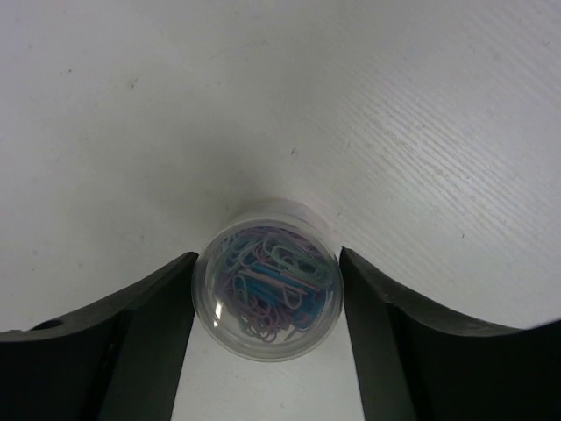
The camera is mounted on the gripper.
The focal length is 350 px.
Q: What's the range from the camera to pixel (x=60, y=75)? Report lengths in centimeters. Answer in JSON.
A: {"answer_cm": 17}
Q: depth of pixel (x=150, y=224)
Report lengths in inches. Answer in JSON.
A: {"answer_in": 7}
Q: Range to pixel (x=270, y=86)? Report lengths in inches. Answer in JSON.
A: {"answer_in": 7}
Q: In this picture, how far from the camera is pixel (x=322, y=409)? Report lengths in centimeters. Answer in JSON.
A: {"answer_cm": 20}
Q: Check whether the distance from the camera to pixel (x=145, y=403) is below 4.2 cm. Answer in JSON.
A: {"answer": false}
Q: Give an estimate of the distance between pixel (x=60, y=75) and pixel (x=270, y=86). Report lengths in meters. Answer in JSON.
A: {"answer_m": 0.11}
